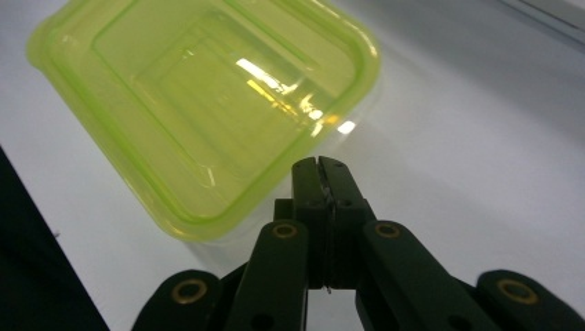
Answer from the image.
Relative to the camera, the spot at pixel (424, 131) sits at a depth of 15.5 cm.
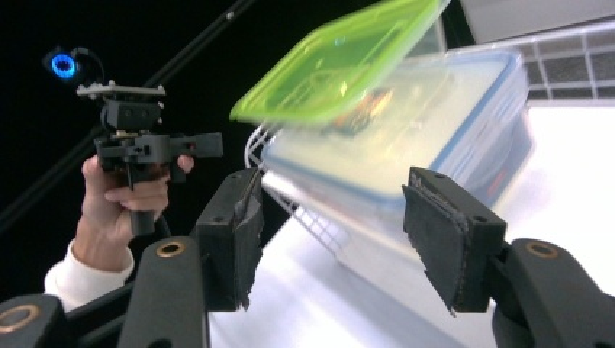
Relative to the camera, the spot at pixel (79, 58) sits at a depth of 94.1 cm.
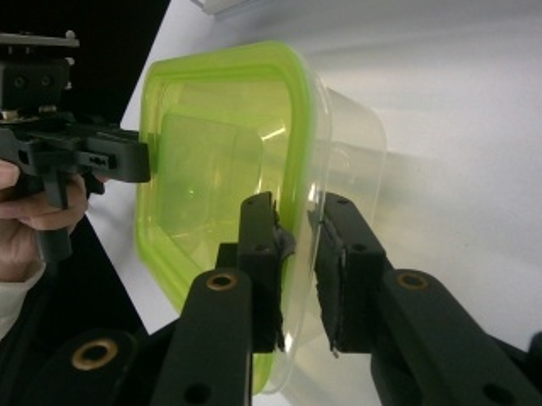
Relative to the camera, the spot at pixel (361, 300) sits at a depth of 7.4 cm.
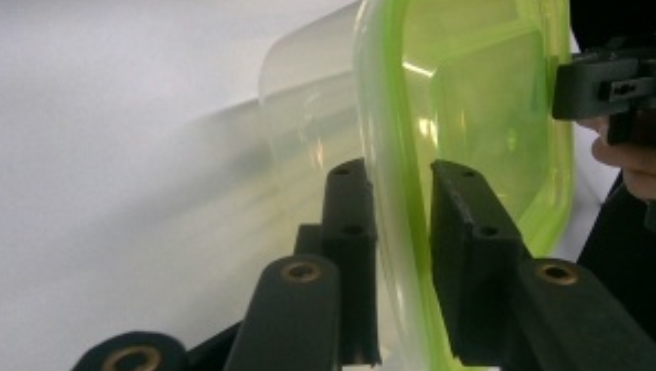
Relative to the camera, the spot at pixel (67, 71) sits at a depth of 12.3 cm.
